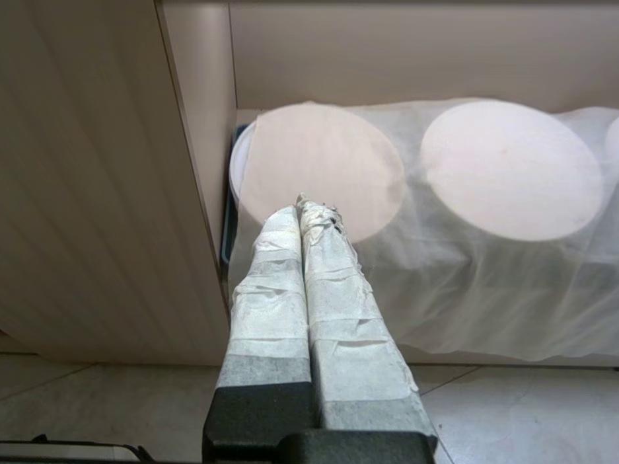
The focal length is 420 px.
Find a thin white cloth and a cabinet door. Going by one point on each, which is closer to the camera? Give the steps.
Thin white cloth: at (501, 277), depth ≈ 56.1 cm
Cabinet door: at (26, 185), depth ≈ 37.7 cm
Depths: 37.7 < 56.1
Closer to the camera: cabinet door
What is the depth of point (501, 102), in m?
0.642
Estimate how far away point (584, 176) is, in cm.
57.0
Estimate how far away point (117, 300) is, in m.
0.610
